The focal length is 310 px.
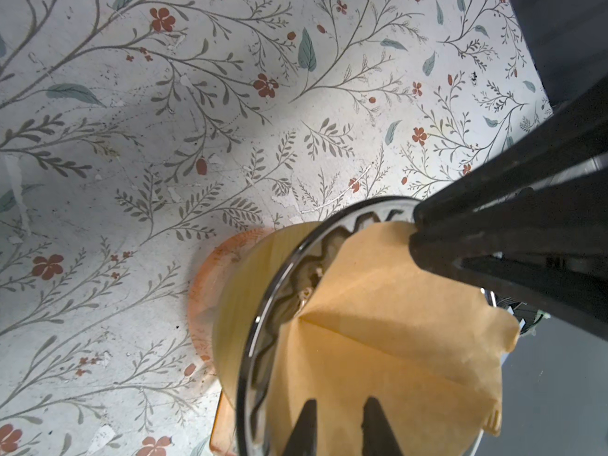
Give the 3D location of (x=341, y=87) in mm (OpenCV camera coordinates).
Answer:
(35, -118, 284)

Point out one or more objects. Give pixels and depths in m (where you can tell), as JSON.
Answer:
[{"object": "coffee filter", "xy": [386, 345]}, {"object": "glass dripper", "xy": [264, 336]}, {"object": "orange carafe", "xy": [203, 293], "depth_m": 0.224}]

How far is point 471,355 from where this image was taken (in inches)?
4.98

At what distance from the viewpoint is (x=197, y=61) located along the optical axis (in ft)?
0.78

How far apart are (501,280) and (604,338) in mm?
31

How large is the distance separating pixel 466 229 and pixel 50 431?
242 millimetres

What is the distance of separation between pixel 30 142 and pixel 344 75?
0.23 m

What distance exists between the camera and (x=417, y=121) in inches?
12.56

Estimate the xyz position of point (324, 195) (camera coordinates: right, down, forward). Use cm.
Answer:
(1.9, -2.6, 27.1)

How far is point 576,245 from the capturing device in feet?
0.20

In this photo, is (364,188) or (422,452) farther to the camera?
(364,188)

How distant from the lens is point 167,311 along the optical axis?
21.8cm

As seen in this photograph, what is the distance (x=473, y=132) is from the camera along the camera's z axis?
1.161 feet

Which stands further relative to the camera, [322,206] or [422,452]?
[322,206]

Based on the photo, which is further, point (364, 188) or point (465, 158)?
point (465, 158)

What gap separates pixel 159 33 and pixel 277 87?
0.275ft

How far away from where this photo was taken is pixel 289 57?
265 mm

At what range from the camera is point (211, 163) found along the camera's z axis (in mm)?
236
